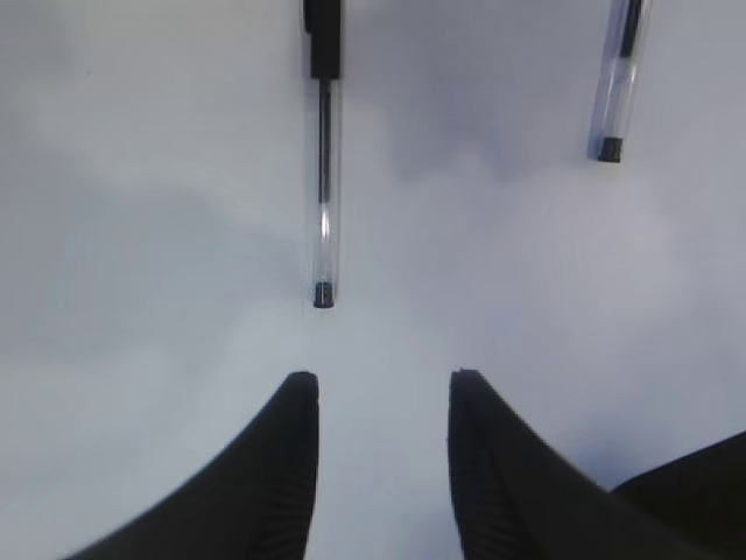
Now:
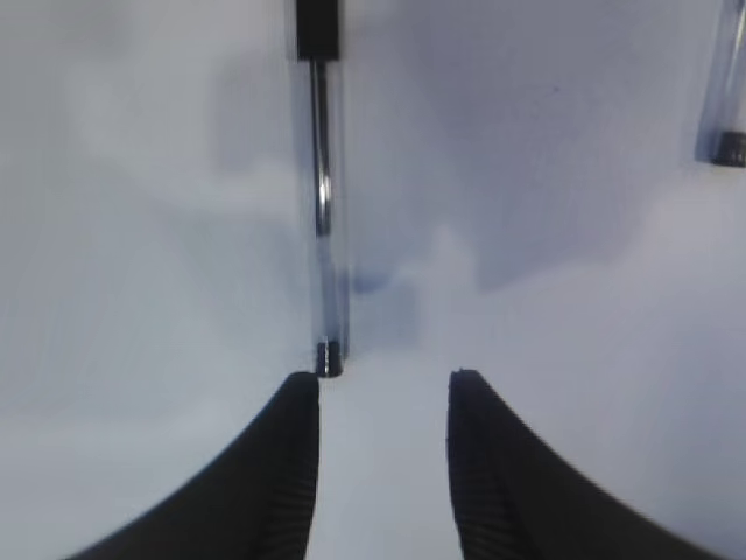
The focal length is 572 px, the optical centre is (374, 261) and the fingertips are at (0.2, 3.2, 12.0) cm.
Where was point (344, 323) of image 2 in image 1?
[336, 269]
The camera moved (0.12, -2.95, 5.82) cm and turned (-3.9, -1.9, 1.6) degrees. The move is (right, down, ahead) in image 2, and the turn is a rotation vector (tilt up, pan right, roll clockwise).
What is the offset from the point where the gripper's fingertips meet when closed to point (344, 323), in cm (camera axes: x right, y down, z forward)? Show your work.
Match in image 1: (336, 269)
Lens distortion: small
Without the rotation = (336, 269) rotated by (3.9, 1.9, -1.6) degrees = (355, 231)
Disparity in y = 231 - 323 = -92 px
Pixels from centre = 231 - 261 = -30 px
Depth = (focal length * move down - pixels from centre * move ahead) / disparity = (572 * (-2.95) - (-30) * 5.82) / (-92) = (-1687.4 - (-174.6)) / (-92) = -1512.8 / (-92) = 16.4 cm
Right of the camera = (x - centre x) * depth / focal length = (344 - 374) * 16.4 / 572 = -0.9 cm
Down from the camera = (y - centre y) * depth / focal length = (323 - 261) * 16.4 / 572 = 1.8 cm
From the fingertips = (right, down, depth) - fingertips = (-0.9, 1.8, 16.4) - (0.2, 3.2, 12.0) = (-1.1, -1.4, 4.4) cm
Is that point where the fingertips would close? no
